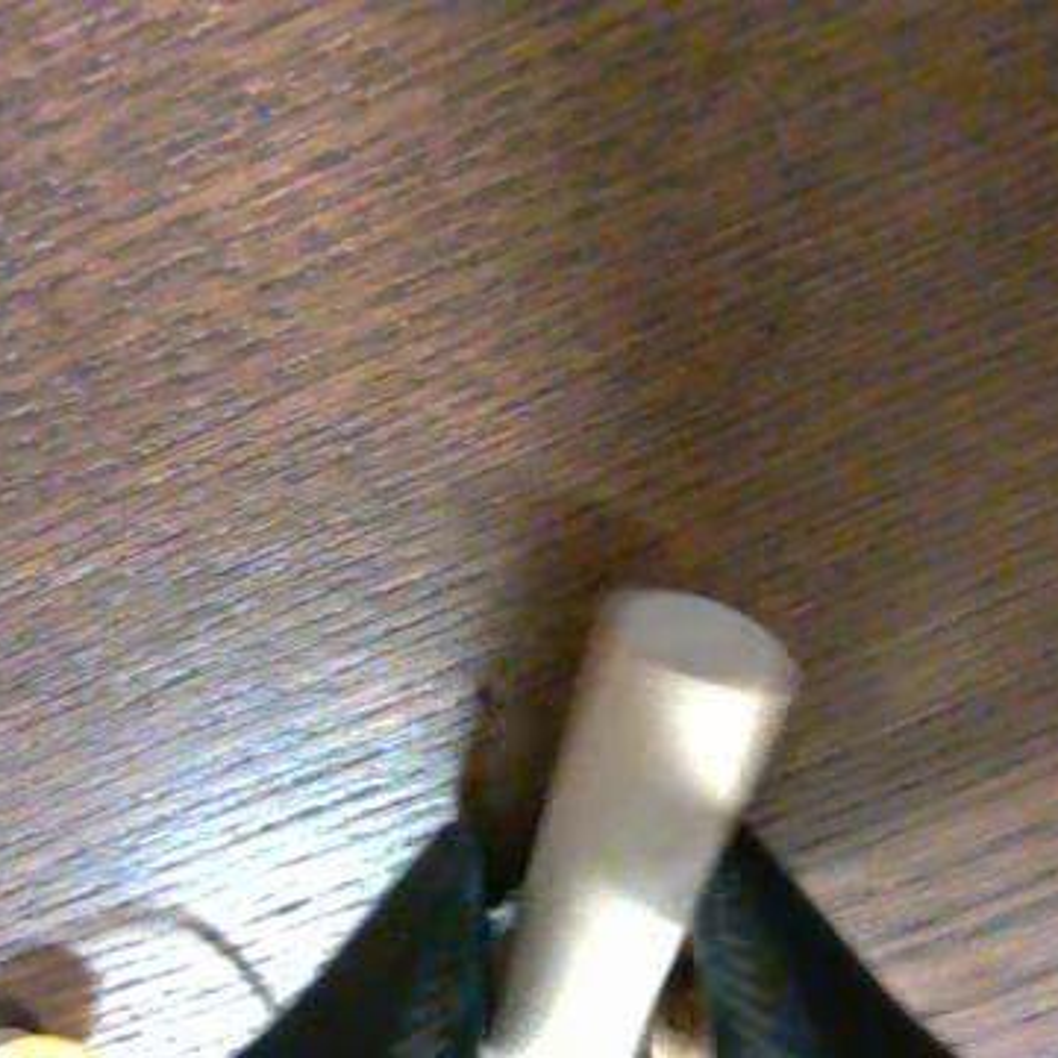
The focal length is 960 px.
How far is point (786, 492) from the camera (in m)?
0.087
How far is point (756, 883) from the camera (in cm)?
7.7
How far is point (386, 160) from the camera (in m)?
0.080
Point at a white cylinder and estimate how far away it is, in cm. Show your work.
Position in the image: (689, 677)
Edge pixels: (545, 813), (711, 860)
Apparent size = sqrt((711 - 545)**2 + (860 - 813)**2) = 173 px
True size ~ 1.5 cm
Distance = focal length * true size / apparent size = 960 * 1.5 / 173 = 8.3 cm
